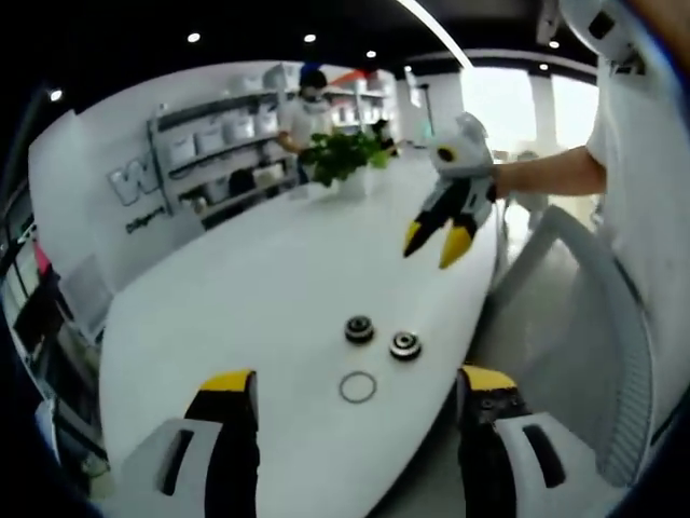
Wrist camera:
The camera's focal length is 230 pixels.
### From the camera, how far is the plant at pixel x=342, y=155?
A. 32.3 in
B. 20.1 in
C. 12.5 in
A. 32.3 in

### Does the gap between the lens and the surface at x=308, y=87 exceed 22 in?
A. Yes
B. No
A. Yes

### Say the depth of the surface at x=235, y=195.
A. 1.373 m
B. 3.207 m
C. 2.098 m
C. 2.098 m

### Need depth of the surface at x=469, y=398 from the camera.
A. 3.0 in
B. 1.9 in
A. 3.0 in

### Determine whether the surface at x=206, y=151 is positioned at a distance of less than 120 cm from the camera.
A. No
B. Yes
A. No

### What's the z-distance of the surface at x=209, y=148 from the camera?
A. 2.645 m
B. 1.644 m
B. 1.644 m

